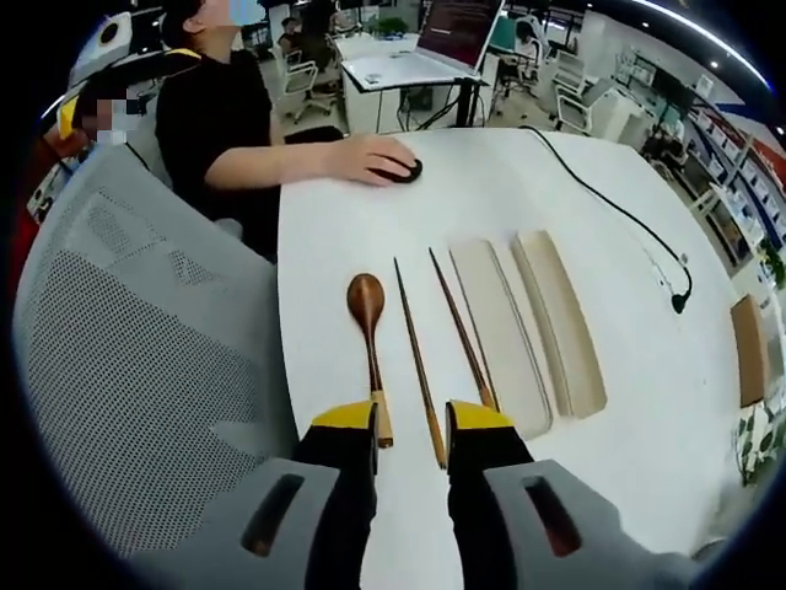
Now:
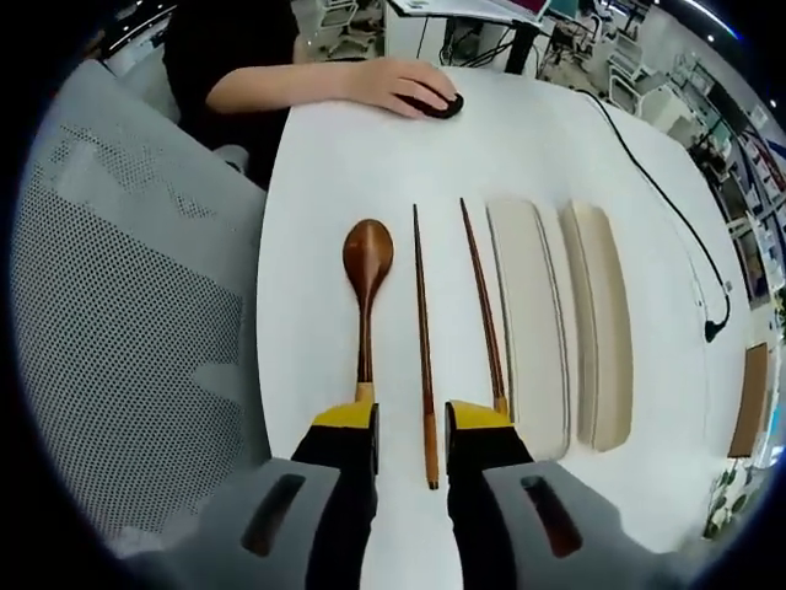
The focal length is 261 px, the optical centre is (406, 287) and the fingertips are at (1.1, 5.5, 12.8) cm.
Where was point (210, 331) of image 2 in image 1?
[225, 390]
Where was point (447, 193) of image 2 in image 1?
[418, 244]
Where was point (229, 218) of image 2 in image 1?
[240, 287]
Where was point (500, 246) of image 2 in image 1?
[464, 278]
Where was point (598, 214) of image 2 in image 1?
[543, 237]
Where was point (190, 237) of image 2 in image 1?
[209, 308]
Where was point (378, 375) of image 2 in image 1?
[386, 386]
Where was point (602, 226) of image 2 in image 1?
[548, 247]
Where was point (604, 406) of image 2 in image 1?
[574, 382]
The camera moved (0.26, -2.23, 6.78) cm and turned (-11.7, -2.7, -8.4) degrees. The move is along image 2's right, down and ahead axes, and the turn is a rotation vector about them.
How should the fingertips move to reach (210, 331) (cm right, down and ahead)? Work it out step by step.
Match in image 1: (225, 390)
Lens distortion: too large to triangulate
Depth ≈ 17.8 cm
Right of the camera ≈ -17.1 cm
Down from the camera ≈ 3.8 cm
Offset = (right, down, depth) − fingertips = (-17.1, 3.8, 17.8) − (1.1, 5.5, 12.8) = (-18.2, -1.7, 5.0) cm
Is that point where the fingertips would close? no
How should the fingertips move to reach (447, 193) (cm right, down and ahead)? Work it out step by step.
Match in image 1: (418, 244)
Lens distortion: small
Corrected for the turn = (418, 244) rotated by (11.7, 2.7, 8.4) degrees = (442, 190)
Shift in x = 442 − 447 = -5 px, too small to triangulate
Depth ≈ 23.2 cm
Right of the camera ≈ 3.9 cm
Down from the camera ≈ -8.9 cm
Offset = (right, down, depth) − fingertips = (3.9, -8.9, 23.2) − (1.1, 5.5, 12.8) = (2.8, -14.4, 10.4) cm
Is that point where the fingertips would close? no
